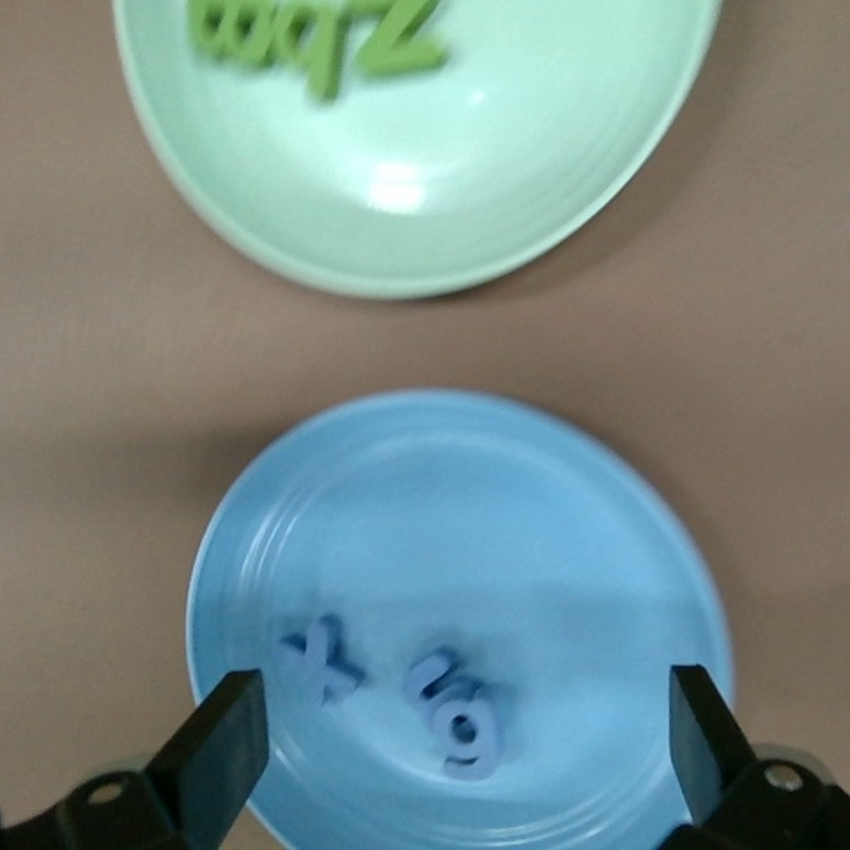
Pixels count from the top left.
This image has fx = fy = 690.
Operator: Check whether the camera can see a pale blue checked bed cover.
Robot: Nope
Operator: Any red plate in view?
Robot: Nope
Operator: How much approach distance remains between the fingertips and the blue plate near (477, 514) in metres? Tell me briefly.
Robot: Approximately 0.092 m.
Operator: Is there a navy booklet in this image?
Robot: Nope
